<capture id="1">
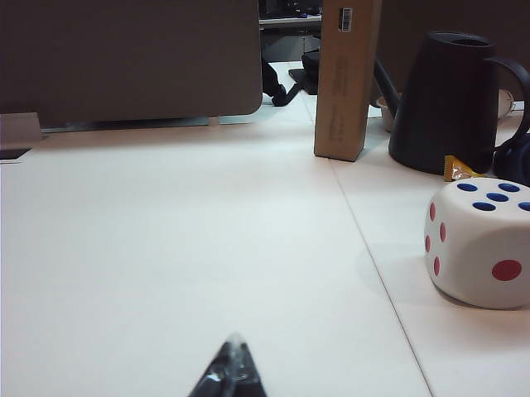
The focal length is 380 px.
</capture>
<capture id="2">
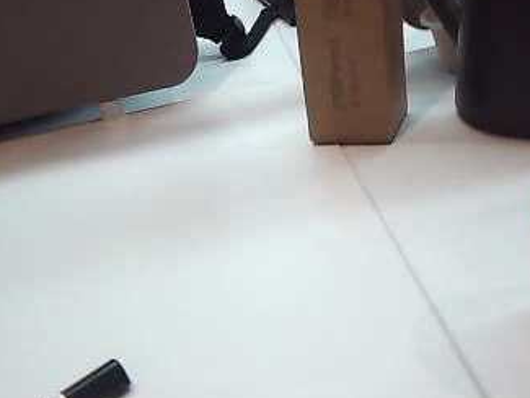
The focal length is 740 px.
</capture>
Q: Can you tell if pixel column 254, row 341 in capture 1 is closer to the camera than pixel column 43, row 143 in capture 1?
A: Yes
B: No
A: A
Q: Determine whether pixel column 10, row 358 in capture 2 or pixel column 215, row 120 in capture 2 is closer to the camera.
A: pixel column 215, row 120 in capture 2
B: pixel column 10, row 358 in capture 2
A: B
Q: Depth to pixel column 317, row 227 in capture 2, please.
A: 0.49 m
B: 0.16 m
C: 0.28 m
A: A
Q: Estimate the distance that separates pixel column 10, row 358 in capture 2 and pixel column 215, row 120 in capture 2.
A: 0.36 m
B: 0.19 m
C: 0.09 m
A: A
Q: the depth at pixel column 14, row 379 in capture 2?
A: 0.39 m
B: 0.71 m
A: A
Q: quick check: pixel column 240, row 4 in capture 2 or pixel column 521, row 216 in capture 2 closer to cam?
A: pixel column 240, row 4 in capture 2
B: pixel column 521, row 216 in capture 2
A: B
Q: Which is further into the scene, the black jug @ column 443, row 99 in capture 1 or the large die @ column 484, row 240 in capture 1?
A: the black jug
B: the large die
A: A
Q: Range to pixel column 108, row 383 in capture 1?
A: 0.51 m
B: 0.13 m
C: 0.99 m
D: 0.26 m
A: D
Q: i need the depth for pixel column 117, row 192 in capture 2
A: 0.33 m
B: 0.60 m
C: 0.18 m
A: B
